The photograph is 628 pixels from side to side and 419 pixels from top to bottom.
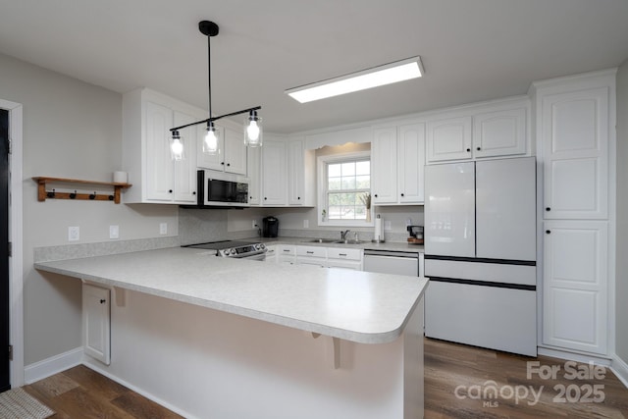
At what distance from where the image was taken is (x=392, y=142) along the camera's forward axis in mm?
3404

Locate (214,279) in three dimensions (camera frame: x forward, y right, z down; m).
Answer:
(1.61, -0.56, 0.39)

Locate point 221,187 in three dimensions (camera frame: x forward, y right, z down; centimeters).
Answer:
(326, -105, -24)

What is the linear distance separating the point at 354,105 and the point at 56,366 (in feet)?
11.5

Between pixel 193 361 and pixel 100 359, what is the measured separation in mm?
1107

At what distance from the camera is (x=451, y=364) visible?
2404 millimetres

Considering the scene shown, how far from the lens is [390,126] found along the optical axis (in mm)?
3418

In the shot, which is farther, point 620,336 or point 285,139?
point 285,139

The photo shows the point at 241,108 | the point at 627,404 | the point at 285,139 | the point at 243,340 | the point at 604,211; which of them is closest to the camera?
the point at 243,340

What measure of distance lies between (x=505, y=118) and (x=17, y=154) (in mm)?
4163

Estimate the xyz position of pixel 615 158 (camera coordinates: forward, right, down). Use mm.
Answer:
(2309, 2421, -409)

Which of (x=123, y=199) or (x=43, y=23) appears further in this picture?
(x=123, y=199)

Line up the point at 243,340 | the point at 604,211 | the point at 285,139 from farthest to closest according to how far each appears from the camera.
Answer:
the point at 285,139 > the point at 604,211 > the point at 243,340

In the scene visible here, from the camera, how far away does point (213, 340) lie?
1.70m

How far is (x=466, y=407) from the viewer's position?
1880mm

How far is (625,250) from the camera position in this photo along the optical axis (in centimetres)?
217

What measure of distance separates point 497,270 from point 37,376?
384 centimetres

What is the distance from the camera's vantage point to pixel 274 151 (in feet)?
13.4

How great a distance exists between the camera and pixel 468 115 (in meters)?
3.02

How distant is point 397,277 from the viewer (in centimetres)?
164

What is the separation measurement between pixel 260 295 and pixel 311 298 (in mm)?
234

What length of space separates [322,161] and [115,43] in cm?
284

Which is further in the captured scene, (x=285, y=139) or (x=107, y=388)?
(x=285, y=139)
